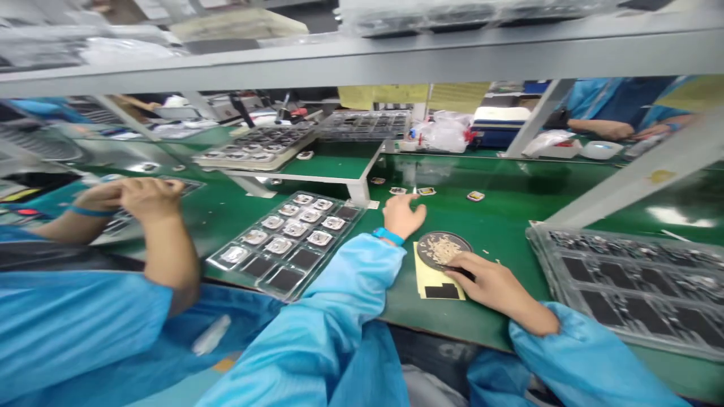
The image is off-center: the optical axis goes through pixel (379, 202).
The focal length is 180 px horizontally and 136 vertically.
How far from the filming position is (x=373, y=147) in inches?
24.93

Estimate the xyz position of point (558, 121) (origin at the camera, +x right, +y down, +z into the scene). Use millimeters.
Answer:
(693, -418, 683)

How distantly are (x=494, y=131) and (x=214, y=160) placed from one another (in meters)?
1.01

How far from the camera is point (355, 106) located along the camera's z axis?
25.26 inches

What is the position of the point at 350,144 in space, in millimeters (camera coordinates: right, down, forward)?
(-105, -268, 620)

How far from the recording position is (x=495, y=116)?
0.71 meters

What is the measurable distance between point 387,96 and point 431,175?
1.588 ft

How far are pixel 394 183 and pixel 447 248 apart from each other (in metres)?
0.59

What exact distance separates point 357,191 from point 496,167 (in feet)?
2.24

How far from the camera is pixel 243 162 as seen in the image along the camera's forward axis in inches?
17.33

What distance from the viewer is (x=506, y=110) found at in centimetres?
75.0

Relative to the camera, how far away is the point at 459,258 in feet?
1.09

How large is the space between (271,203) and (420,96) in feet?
2.29

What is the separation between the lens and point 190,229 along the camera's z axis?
0.50 m

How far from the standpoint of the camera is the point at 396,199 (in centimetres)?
40.9

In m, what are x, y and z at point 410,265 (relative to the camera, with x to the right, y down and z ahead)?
(0.064, 0.181, 0.378)

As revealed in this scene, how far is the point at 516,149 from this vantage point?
2.194 ft
